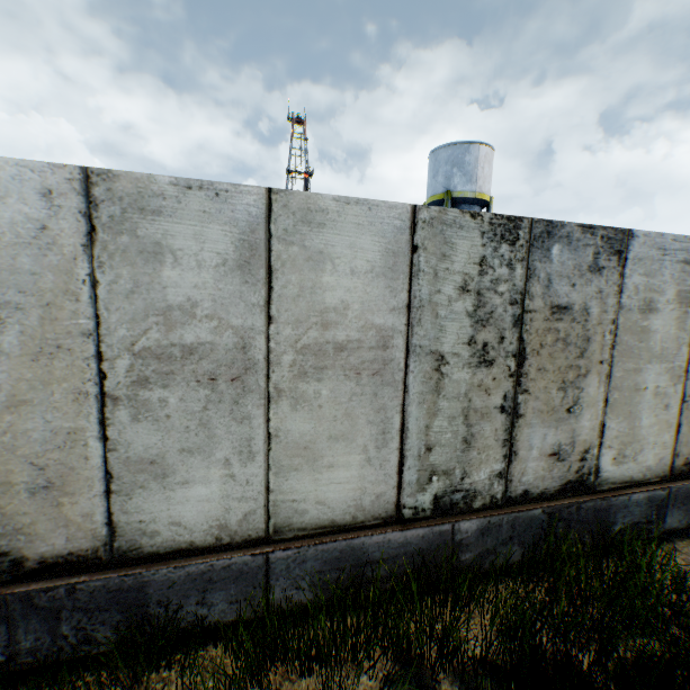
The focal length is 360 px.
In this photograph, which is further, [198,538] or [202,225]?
[198,538]

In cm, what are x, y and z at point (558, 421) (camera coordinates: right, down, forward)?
(230, 82, 387)

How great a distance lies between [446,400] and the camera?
344 cm

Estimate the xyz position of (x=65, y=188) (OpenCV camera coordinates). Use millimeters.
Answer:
(-1858, -1041, 2398)

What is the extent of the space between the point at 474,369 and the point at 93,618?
3.77 meters

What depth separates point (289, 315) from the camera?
9.59 feet

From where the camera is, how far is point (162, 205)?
8.43 feet

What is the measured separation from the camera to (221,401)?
2859 millimetres

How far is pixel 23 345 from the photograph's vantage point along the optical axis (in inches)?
96.3

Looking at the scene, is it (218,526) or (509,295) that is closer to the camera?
(218,526)

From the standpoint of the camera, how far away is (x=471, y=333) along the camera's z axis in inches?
135

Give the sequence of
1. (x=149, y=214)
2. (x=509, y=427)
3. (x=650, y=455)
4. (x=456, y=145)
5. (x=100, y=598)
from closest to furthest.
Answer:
1. (x=149, y=214)
2. (x=100, y=598)
3. (x=509, y=427)
4. (x=650, y=455)
5. (x=456, y=145)

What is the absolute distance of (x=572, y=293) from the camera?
12.1 feet

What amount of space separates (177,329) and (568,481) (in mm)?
4317

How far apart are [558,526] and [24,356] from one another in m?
5.22

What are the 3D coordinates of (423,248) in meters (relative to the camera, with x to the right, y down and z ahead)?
(0.69, -0.85, 3.17)

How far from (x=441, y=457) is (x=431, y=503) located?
0.48 m

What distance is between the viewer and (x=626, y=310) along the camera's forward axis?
3.93m

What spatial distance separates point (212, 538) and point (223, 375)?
1.39m

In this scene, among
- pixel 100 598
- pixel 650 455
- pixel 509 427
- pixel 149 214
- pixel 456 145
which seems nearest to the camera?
pixel 149 214

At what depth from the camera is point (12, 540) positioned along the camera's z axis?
8.47 ft

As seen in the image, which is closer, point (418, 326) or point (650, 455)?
point (418, 326)

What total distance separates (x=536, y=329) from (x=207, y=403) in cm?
317
